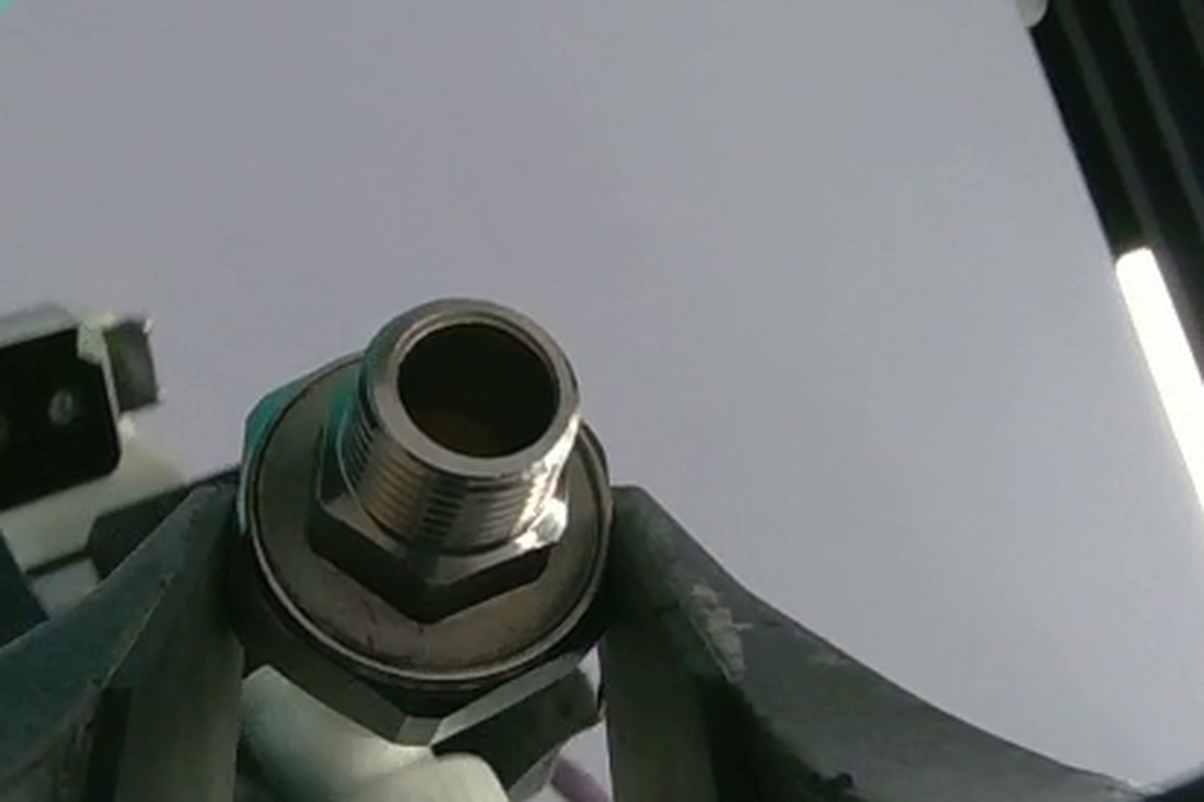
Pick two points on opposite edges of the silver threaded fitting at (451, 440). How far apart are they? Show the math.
True span: about 2.4 cm
Opposite edges: (451, 301), (451, 555)
Apparent span = 555 - 301 = 254 px
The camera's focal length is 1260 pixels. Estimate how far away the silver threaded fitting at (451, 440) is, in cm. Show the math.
Depth = focal length * true span / apparent span = 1260 * 2.4 / 254 = 11.9 cm
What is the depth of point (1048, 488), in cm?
87.9
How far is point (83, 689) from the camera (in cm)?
8.7
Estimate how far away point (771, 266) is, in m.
0.89
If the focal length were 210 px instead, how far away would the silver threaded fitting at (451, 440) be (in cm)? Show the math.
Depth = focal length * true span / apparent span = 210 * 2.4 / 254 = 2.0 cm
